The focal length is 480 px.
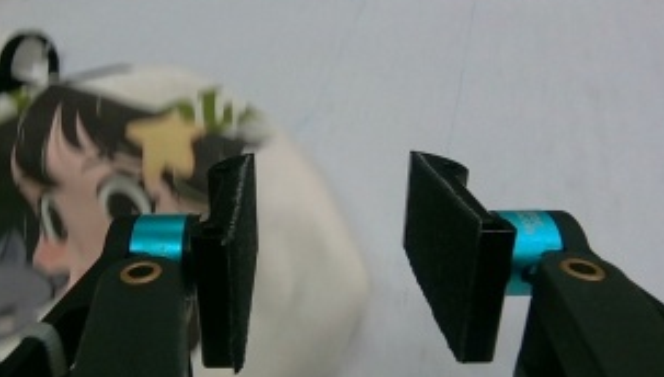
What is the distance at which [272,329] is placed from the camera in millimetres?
174

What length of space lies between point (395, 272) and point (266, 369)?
0.06 metres

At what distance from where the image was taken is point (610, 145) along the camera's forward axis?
217 millimetres

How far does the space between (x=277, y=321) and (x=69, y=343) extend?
0.374 feet

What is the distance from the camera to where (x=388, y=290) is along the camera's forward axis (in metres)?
0.18

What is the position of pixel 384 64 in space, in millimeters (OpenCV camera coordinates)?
(29, -71, 279)

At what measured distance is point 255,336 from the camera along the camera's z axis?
0.568ft

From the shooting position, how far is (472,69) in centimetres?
26.6

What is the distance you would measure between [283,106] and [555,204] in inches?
5.63

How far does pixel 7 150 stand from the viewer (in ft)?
0.71

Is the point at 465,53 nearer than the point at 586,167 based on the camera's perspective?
No

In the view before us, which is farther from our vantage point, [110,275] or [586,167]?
[586,167]

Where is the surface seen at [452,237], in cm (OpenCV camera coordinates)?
(2.2, 0.9, 9.1)

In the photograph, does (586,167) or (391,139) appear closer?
(586,167)

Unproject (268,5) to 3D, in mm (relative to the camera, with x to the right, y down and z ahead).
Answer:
(-47, -135, 350)

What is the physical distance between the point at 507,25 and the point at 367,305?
0.20m

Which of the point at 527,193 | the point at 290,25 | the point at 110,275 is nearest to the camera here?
the point at 110,275

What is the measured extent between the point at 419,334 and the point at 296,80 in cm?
16.8

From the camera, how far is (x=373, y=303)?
0.583ft

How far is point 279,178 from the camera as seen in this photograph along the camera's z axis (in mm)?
217

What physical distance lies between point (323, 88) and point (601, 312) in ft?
0.73

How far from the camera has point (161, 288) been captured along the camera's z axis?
66mm

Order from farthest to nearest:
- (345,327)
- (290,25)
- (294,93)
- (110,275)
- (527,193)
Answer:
(290,25) → (294,93) → (527,193) → (345,327) → (110,275)
